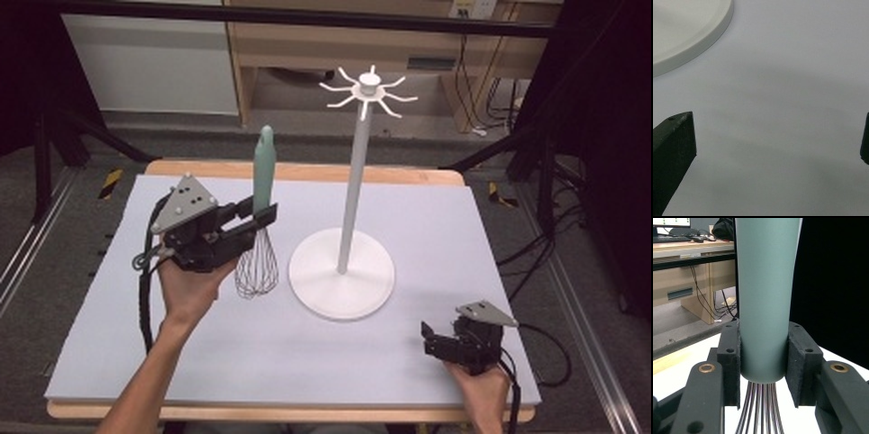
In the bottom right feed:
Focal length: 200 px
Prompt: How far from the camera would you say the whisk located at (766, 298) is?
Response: Roughly 3.0 in

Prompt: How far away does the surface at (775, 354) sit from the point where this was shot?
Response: Roughly 3.6 in

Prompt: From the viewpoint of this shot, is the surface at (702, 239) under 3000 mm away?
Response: Yes

